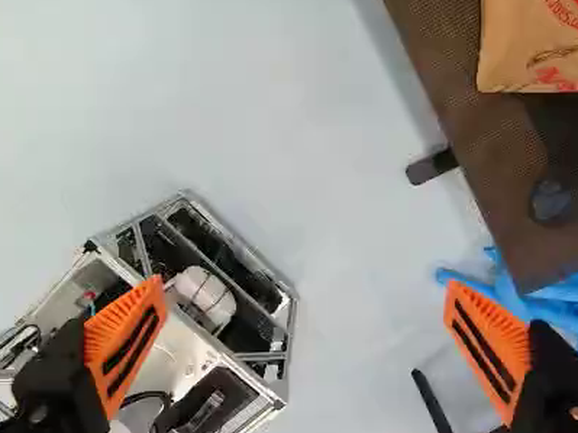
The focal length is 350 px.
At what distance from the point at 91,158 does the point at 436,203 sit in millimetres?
1187

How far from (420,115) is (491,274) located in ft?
2.068

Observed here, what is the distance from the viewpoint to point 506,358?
4.83 inches

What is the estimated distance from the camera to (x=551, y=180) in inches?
20.07

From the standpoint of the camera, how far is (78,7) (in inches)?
42.75

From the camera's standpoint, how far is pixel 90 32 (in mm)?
1102

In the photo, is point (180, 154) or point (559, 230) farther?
point (180, 154)

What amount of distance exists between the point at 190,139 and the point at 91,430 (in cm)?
112.8

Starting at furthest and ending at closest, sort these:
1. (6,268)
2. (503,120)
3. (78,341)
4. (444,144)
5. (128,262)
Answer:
(6,268) → (444,144) → (128,262) → (503,120) → (78,341)

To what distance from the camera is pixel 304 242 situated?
123.6 cm

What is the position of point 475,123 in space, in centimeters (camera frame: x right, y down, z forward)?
(27.8, -13.8, 49.8)

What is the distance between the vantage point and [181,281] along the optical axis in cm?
81.5

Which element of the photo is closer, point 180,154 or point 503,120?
point 503,120

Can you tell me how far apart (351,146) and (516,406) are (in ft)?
3.496

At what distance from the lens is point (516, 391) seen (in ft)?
0.381

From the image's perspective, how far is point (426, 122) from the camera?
3.560ft

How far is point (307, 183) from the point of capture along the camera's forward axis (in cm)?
117.7

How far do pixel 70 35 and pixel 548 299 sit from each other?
71.11 inches

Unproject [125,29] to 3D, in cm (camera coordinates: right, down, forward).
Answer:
(-50.7, -58.2, 109.1)

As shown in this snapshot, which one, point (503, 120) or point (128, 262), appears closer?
point (503, 120)

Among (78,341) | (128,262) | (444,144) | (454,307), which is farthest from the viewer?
(444,144)

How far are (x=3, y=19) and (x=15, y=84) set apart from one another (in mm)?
197

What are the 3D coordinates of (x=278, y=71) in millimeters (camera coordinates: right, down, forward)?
(-30, -457, 1087)
